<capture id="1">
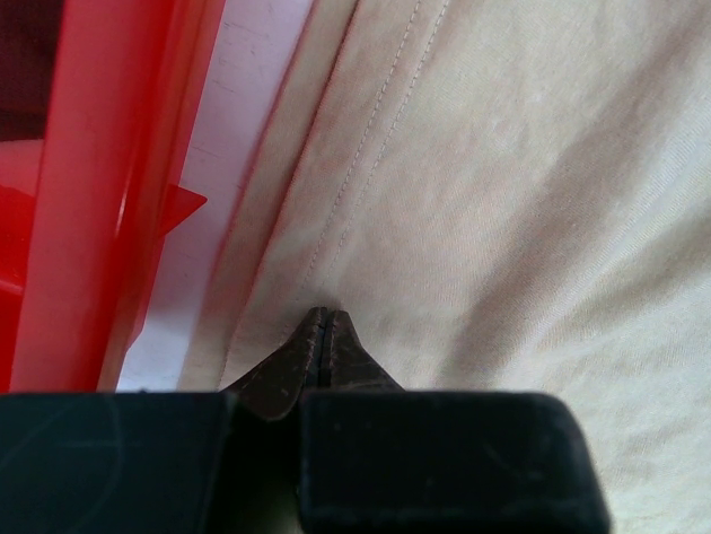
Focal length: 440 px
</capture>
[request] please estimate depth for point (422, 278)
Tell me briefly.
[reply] About 14.1cm from the camera.
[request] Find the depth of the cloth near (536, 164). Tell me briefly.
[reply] About 13.8cm from the camera.
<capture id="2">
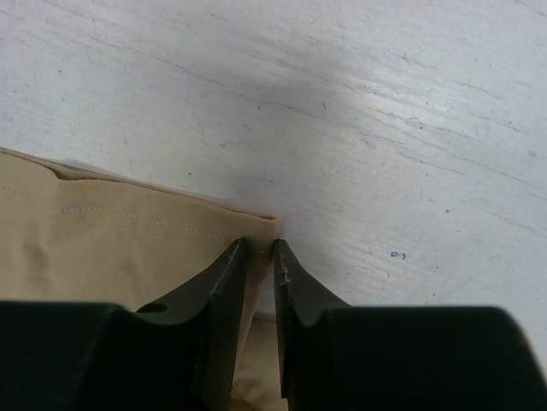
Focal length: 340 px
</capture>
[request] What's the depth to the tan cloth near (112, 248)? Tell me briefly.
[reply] Roughly 15.1cm.
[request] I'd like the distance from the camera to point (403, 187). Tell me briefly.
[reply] I'd estimate 13.7cm.
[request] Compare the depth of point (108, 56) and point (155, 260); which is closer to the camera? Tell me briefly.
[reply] Point (108, 56) is closest.
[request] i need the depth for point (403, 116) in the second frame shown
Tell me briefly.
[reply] Close to 12.9cm.
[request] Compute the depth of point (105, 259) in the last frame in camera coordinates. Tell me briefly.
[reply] The depth is 15.3cm.
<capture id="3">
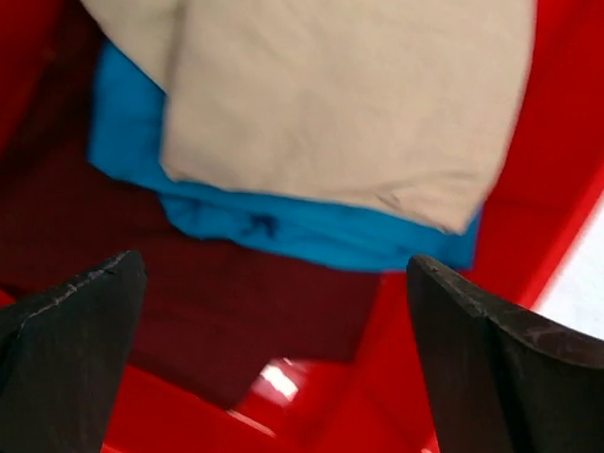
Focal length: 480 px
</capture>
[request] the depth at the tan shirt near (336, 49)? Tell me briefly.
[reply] Its depth is about 21.9cm.
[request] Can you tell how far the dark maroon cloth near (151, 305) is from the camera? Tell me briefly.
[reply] 24.7cm from the camera.
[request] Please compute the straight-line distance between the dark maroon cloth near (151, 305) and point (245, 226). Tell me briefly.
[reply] It's about 6.4cm.
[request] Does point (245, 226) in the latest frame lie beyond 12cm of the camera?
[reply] yes
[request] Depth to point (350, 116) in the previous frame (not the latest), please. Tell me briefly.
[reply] Approximately 13.0cm.
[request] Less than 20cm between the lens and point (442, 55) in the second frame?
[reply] yes
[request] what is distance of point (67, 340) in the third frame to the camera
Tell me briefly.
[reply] Around 10.2cm.
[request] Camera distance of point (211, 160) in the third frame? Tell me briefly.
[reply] I'd estimate 21.7cm.
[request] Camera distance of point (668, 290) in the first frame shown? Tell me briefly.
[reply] 15.2cm or so.
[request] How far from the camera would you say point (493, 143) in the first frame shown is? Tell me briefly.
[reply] Looks like 13.5cm.
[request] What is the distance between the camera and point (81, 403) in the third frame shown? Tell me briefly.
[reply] Its depth is about 10.9cm.
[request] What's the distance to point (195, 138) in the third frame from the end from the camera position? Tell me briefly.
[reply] I'd say 12.8cm.
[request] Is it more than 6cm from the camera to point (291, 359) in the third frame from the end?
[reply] yes
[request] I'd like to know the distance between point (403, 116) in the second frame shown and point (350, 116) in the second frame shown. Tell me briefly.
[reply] My estimate is 2.0cm.
